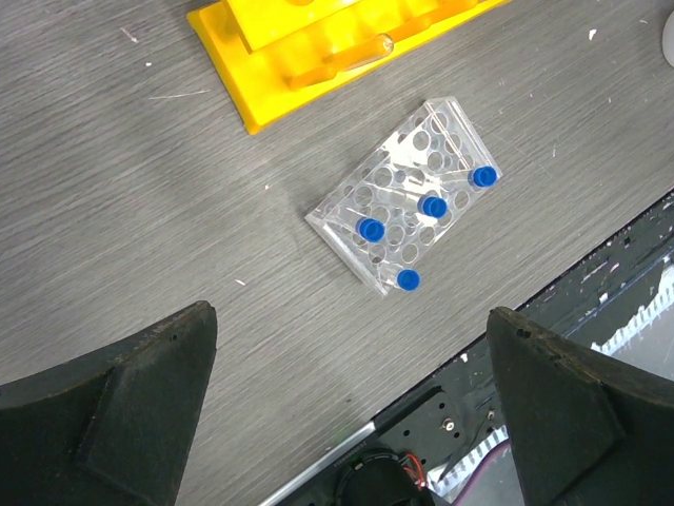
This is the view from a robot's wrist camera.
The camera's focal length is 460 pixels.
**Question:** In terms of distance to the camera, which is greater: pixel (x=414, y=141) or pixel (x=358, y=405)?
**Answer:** pixel (x=358, y=405)

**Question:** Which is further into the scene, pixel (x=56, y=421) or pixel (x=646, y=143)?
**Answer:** pixel (x=646, y=143)

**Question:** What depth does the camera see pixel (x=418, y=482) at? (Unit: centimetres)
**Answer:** 38.7

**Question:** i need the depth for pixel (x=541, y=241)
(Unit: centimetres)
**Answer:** 42.0

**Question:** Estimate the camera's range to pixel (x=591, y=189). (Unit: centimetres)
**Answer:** 42.8

